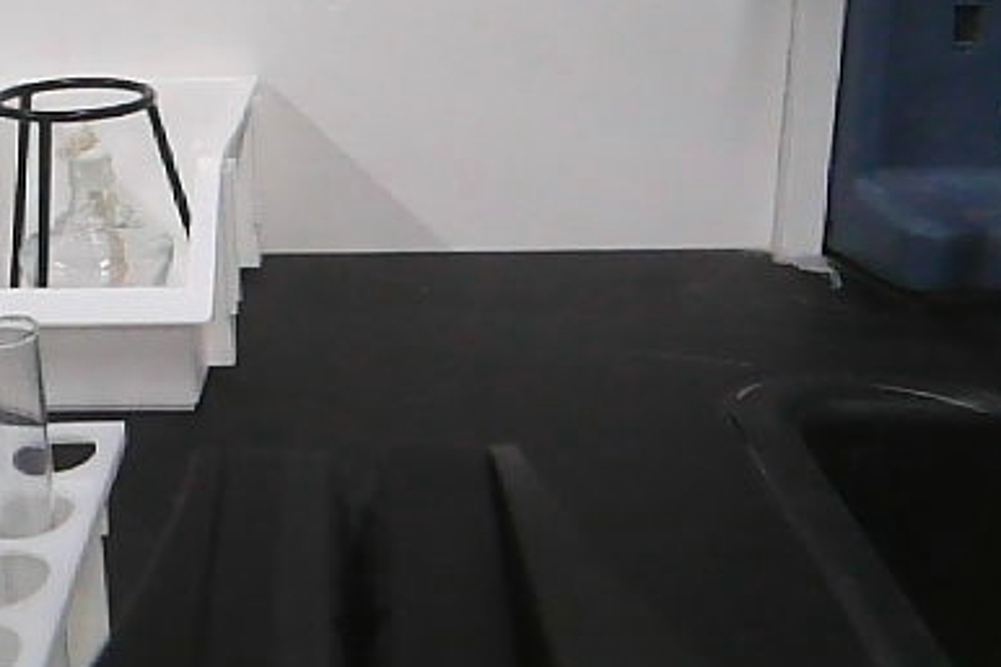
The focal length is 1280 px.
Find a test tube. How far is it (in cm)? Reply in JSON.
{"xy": [6, 343], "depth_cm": 30.8}
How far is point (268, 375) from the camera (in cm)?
63.3
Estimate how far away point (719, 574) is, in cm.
46.9
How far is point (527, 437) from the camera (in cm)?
56.7
